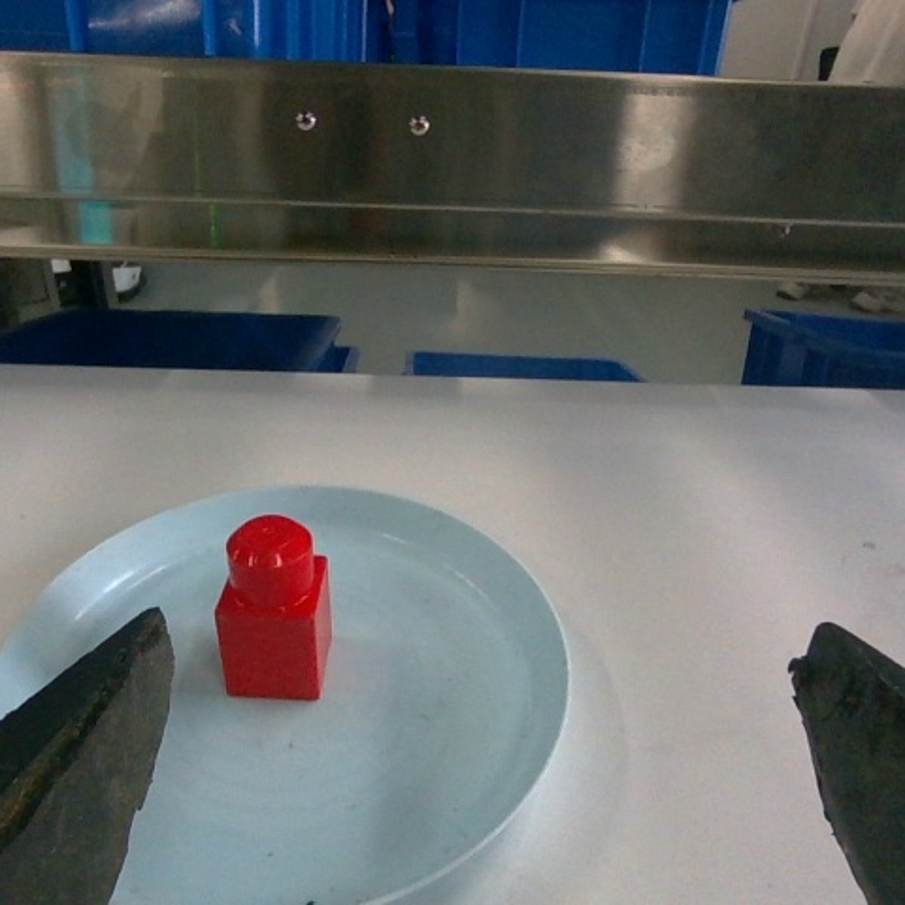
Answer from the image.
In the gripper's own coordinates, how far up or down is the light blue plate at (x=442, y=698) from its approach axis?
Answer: 125 millimeters down
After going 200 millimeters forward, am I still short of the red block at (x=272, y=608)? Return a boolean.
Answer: False
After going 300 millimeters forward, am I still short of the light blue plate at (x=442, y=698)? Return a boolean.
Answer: False
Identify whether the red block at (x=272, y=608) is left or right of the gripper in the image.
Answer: left
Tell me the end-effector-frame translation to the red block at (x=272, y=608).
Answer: 55 millimeters left, 86 millimeters down and 107 millimeters forward
